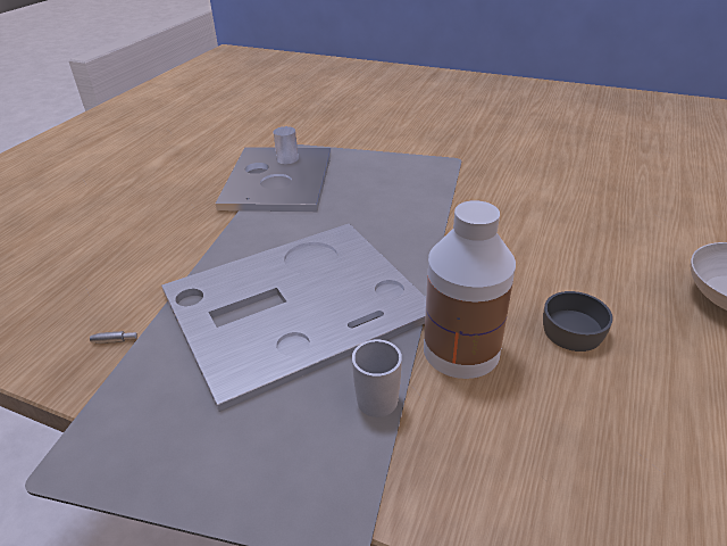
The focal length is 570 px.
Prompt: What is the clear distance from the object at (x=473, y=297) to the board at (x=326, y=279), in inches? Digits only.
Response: 0.3

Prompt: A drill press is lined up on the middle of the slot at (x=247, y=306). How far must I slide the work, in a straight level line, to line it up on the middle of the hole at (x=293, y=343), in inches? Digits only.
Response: 2.5

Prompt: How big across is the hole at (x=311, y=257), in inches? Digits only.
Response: 2.1

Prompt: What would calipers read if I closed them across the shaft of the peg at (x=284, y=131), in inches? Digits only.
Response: 1.1

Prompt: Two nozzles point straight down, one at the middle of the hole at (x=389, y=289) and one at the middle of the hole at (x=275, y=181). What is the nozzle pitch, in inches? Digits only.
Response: 9.3

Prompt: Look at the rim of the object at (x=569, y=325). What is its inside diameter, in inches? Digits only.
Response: 1.9

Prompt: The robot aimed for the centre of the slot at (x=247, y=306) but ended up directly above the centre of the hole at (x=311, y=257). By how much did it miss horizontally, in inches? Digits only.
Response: 3.4

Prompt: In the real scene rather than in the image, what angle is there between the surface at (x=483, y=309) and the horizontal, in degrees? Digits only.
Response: 90

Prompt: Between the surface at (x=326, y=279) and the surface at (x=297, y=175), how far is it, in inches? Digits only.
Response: 8.0

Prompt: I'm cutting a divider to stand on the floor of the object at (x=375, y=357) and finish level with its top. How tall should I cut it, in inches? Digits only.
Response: 1.5

